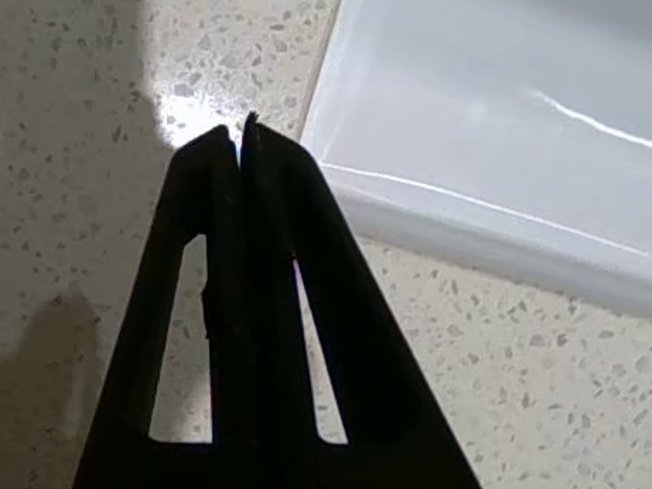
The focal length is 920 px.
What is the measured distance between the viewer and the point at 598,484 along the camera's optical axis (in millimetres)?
330

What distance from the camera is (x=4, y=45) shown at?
26.9cm

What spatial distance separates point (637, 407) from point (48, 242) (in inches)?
7.96

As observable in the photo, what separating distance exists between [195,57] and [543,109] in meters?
0.229

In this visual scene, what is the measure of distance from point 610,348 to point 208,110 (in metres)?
0.154

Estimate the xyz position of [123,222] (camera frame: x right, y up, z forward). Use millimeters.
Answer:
(-64, 7, 284)

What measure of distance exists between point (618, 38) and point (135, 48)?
0.922 feet

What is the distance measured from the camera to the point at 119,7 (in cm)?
27.6

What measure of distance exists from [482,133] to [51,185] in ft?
0.785

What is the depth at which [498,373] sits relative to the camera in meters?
0.317

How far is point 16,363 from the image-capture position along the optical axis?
28.1 centimetres

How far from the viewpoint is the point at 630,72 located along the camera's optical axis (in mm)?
475

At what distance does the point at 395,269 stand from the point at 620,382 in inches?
3.38

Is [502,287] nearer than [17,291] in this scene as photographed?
No

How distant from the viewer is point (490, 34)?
0.453 metres

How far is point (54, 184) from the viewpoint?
0.277 m

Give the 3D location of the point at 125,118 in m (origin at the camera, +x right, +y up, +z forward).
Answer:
(-0.063, 0.040, 0.280)

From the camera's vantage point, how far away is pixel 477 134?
0.453 meters

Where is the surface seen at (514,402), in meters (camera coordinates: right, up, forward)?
(0.060, -0.052, 0.320)
